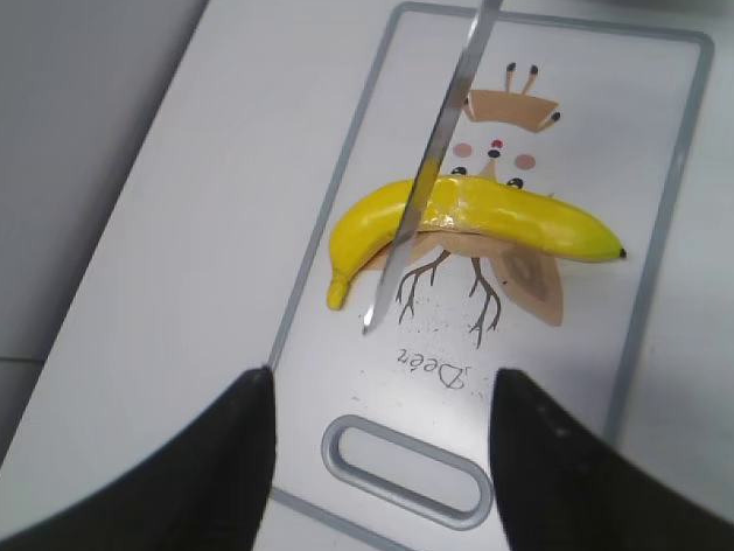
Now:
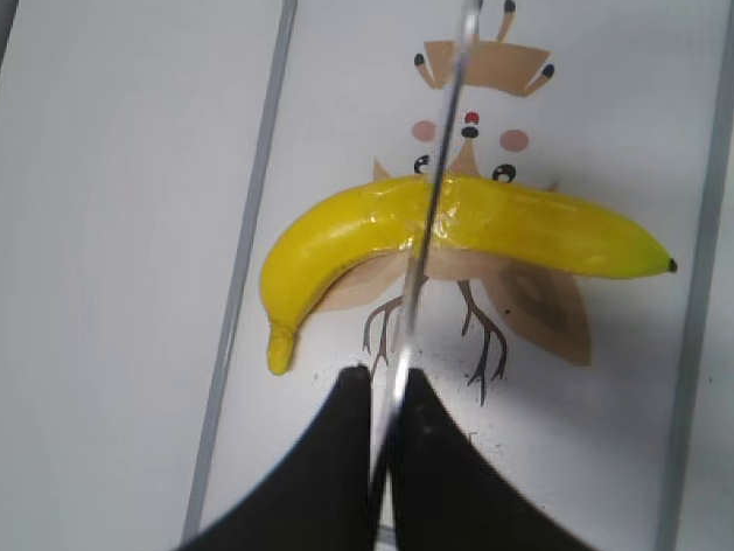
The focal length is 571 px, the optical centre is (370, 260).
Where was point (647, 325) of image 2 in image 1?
[606, 301]
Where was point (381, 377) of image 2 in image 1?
[406, 322]
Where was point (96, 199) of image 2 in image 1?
[223, 179]
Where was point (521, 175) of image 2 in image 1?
[526, 186]
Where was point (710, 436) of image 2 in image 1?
[646, 388]
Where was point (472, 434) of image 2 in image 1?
[467, 368]
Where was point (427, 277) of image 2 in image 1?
[450, 252]
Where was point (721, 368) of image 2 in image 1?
[660, 339]
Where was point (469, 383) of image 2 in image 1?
[470, 331]
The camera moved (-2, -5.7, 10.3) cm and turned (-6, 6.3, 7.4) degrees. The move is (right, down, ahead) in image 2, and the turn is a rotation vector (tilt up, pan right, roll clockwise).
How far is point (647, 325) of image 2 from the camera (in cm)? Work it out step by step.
Same point in image 1: (606, 301)
Lens distortion: small
Corrected for the turn = (606, 301) rotated by (6, -6.3, -7.4) degrees = (535, 215)
Disparity in x = 535 - 647 = -112 px
Pixels from centre = 535 - 370 = 165 px
Depth = (focal length * move right - pixels from centre * move ahead) / disparity = (571 * (-2) - 165 * 10.3) / (-112) = (-1142 - 1699.5) / (-112) = -2841.5 / (-112) = 25.4 cm
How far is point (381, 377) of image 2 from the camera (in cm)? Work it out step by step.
Same point in image 1: (406, 322)
Lens distortion: small
Corrected for the turn = (406, 322) rotated by (6, -6.3, -7.4) degrees = (347, 261)
Disparity in y = 261 - 377 = -116 px
Pixels from centre = 261 - 260 = 1 px
Depth = (focal length * move down - pixels from centre * move ahead) / disparity = (571 * (-5.7) - 1 * 10.3) / (-116) = (-3254.7 - 10.3) / (-116) = -3265 / (-116) = 28.1 cm
